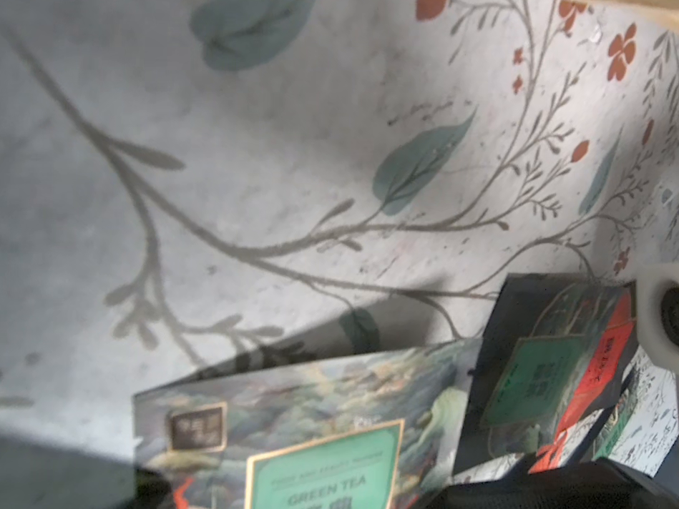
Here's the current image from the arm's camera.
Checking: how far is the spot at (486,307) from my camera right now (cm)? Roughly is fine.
~15 cm.

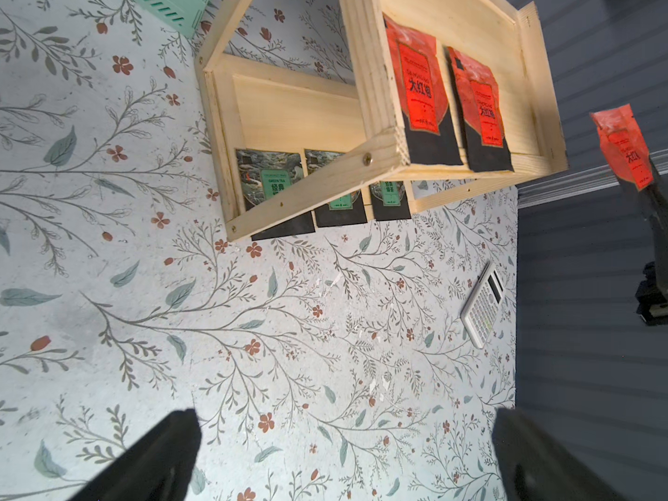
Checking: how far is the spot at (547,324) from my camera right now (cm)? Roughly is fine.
~72 cm.

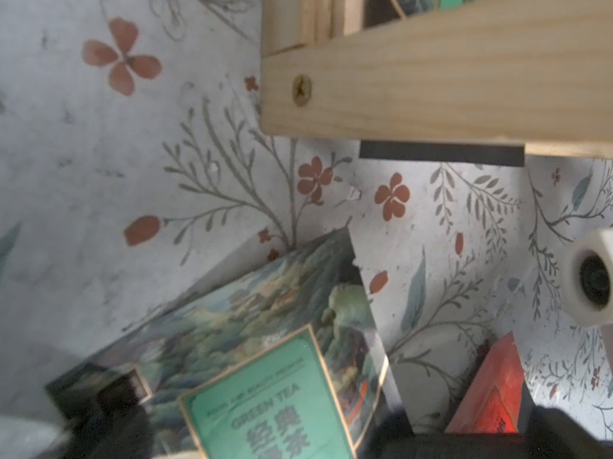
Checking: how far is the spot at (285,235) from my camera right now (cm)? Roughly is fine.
~12 cm.

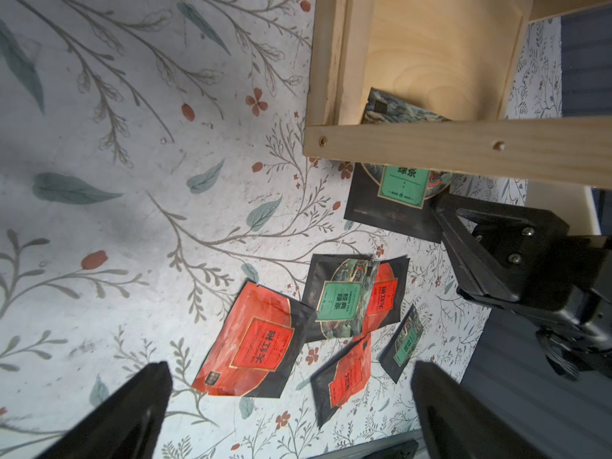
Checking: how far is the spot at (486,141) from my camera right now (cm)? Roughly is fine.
~10 cm.

